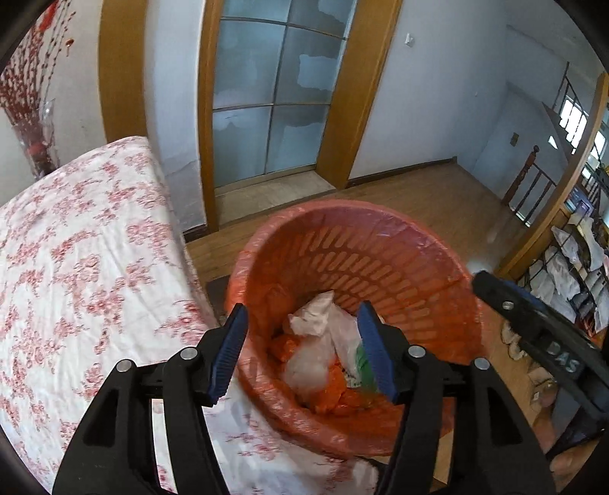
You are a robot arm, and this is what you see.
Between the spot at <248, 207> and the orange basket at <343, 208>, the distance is 118.3 centimetres.
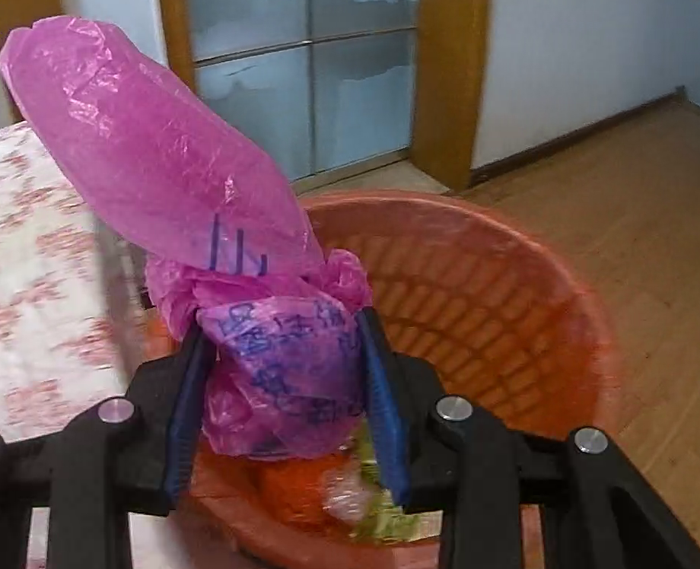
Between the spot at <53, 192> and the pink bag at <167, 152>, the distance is 34.1 centimetres.
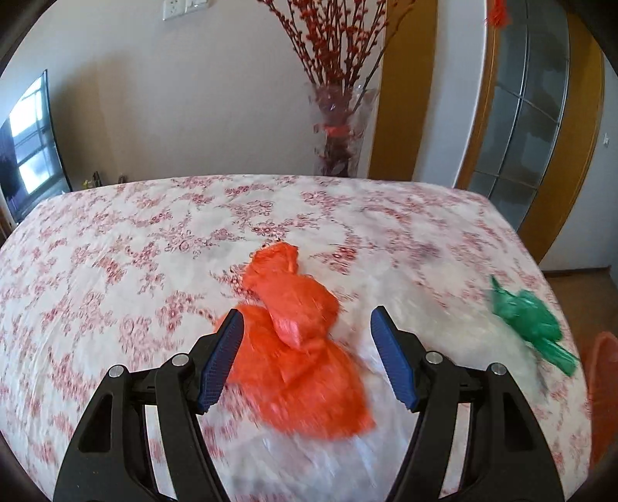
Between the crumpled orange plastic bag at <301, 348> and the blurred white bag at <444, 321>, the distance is 9.7 centimetres.
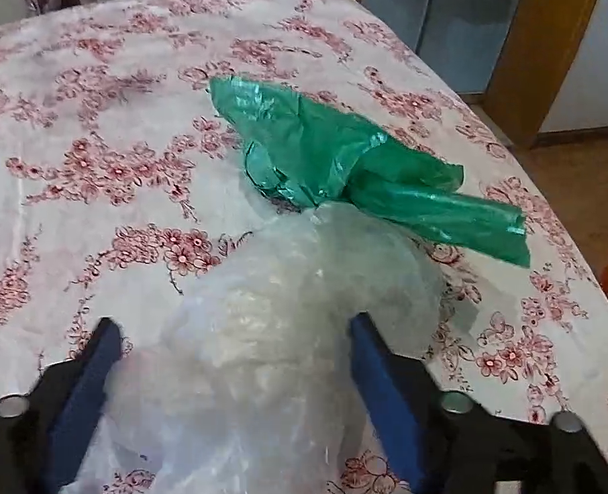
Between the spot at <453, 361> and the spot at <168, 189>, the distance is 13.3 centimetres.
